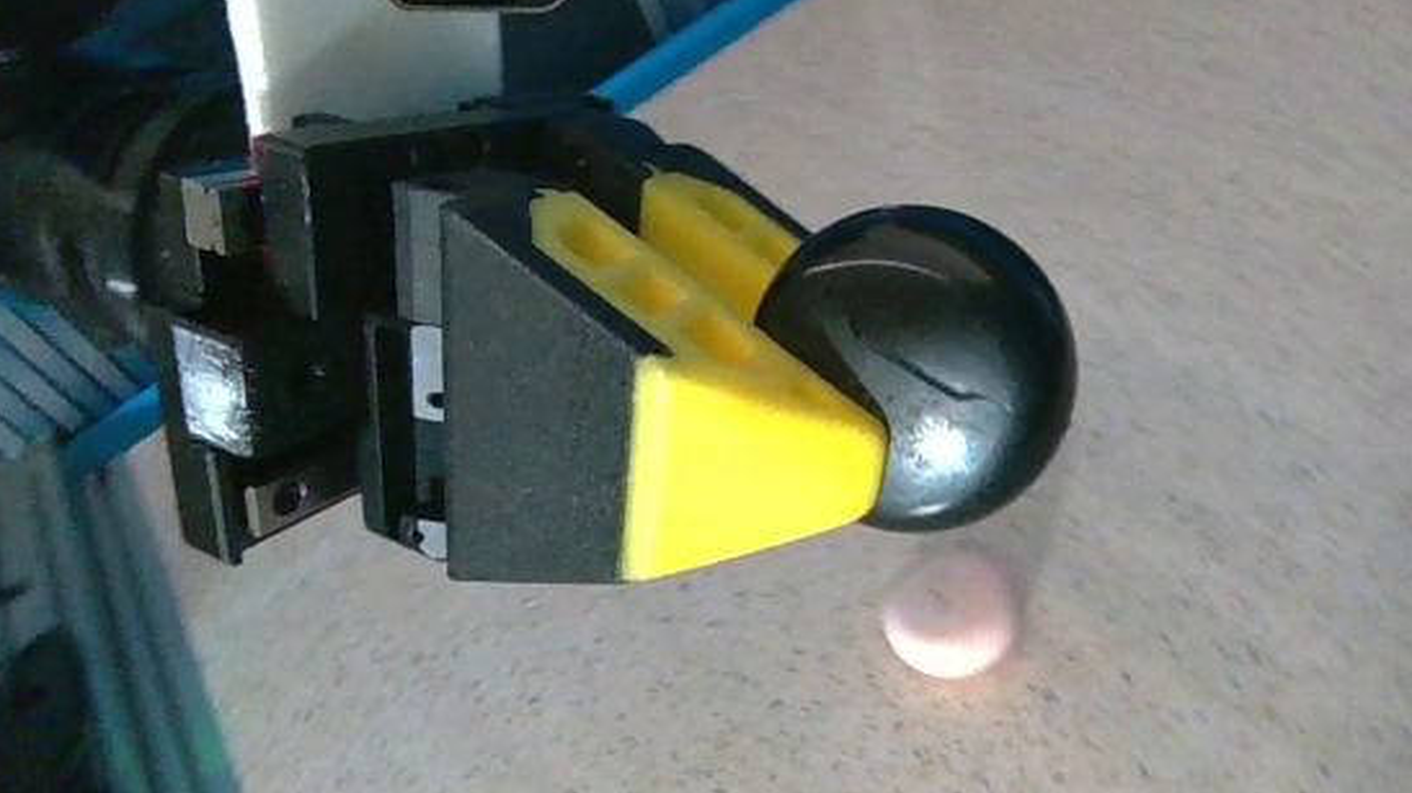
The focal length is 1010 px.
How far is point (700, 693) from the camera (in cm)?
38.2
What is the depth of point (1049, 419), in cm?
14.2
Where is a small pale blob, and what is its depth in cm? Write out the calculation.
Pixel: (951, 623)
Edges: (883, 634), (1021, 592)
Apparent span = √((1021 − 883)² + (634 − 592)²) = 144 px
Physical span ≈ 5.0 cm
Depth = focal length × physical span / apparent span = 1010 × 5.0 / 144 = 35.1 cm
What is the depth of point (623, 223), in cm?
17.2
